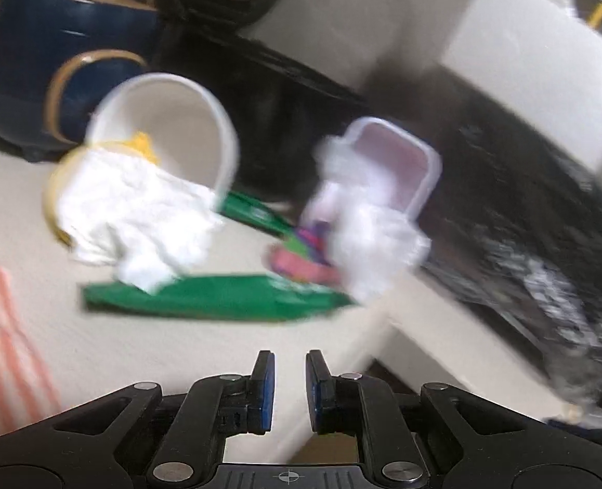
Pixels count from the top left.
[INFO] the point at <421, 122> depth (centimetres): 66.1
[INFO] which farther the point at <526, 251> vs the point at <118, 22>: point at <526, 251>
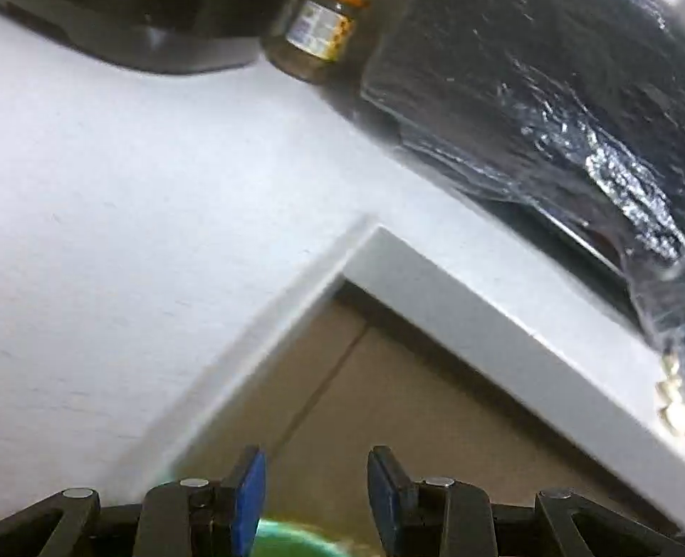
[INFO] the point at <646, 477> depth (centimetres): 35.7
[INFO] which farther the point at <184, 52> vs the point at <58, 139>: point at <184, 52>
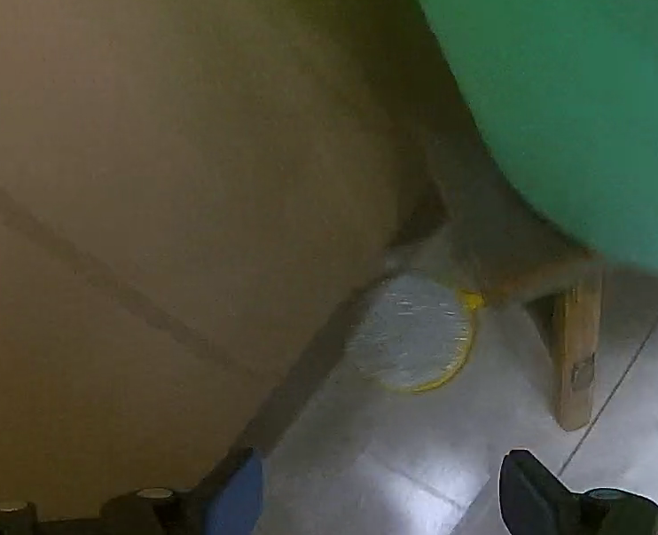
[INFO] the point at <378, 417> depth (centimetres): 55.2
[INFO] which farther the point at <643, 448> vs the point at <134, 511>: point at <643, 448>
